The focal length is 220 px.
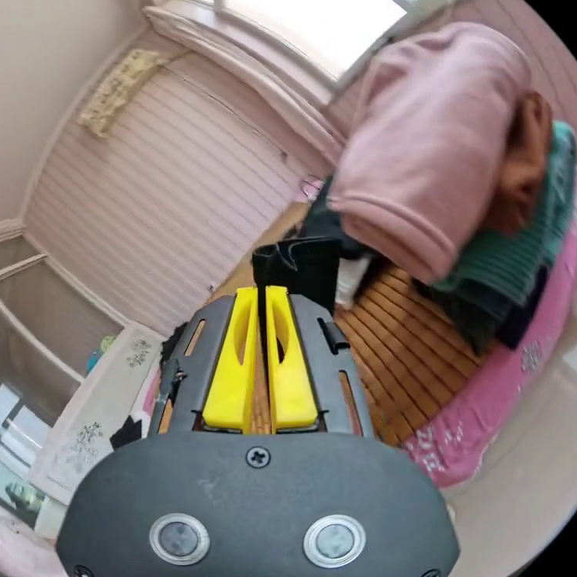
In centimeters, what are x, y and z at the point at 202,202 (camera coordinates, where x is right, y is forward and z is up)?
(-82.6, 190.0, 84.6)

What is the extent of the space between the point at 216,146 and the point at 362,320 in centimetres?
204.4

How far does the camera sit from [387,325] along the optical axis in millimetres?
435

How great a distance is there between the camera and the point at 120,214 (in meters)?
1.711

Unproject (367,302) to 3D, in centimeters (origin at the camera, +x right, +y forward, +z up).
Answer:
(19.5, 52.3, -3.5)

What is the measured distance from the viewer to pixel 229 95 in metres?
1.517

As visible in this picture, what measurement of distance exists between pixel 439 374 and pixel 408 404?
69mm

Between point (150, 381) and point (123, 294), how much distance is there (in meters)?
1.068

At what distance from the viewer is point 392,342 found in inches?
15.77

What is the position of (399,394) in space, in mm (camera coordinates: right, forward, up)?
(193, 321, -177)

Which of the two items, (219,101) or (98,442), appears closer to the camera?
(98,442)

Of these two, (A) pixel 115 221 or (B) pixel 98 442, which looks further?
(A) pixel 115 221

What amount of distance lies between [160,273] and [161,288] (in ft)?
0.593

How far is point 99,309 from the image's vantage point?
1.871 metres

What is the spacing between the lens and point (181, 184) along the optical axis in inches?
69.90

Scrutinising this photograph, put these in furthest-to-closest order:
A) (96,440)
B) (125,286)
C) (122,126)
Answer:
(125,286)
(122,126)
(96,440)

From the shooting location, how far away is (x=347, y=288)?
53.6 cm

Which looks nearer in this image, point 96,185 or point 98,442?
point 98,442

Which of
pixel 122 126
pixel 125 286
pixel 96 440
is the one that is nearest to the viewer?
pixel 96 440

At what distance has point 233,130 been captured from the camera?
1.686 m

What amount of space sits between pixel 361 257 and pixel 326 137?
168.5 centimetres

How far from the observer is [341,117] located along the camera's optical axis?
1.509 meters

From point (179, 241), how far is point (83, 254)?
3.971ft
